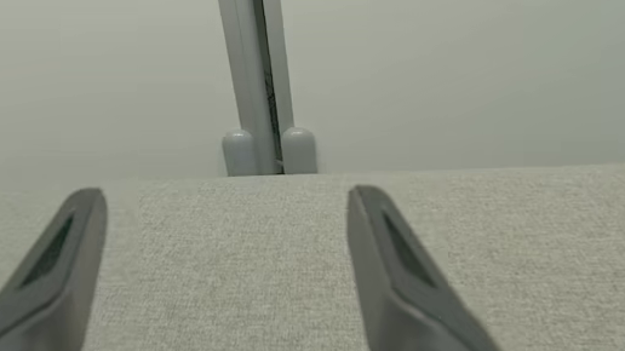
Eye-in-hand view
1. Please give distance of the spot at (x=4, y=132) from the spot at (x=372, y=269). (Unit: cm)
~75.7cm
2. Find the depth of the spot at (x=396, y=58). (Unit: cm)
~64.8cm
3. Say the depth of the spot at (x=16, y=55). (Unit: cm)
~66.7cm
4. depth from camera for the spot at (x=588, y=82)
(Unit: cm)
~65.2cm
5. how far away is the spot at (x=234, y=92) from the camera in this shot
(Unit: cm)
~68.2cm
